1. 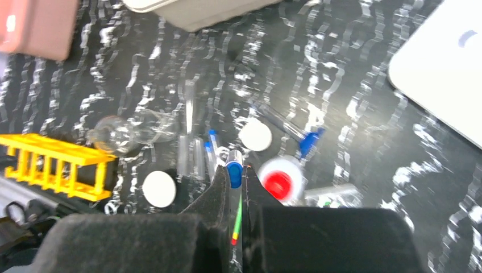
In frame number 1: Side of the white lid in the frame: left.
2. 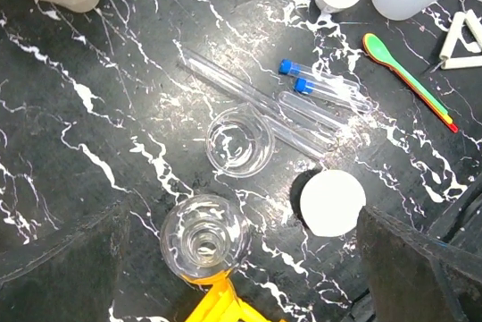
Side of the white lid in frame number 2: right.
